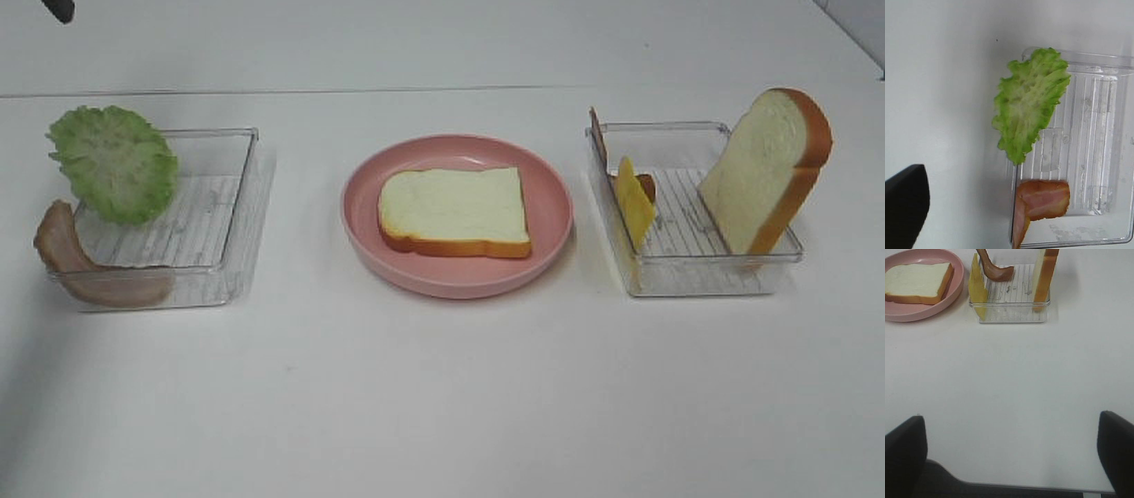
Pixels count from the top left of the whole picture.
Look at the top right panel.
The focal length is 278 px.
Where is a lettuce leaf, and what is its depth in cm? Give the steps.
Position in the image: (1028, 101)
Opposite edges: (1000, 149), (1052, 48)
Size in the image = sqrt((1052 - 1000)**2 + (149 - 48)**2) = 114 px
Actual size ~ 9.9 cm
Distance from the camera = focal length * actual size / size in the image = 278 * 9.9 / 114 = 24.1 cm
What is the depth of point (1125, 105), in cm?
34.2
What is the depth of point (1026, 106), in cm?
26.0
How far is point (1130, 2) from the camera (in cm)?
33.2
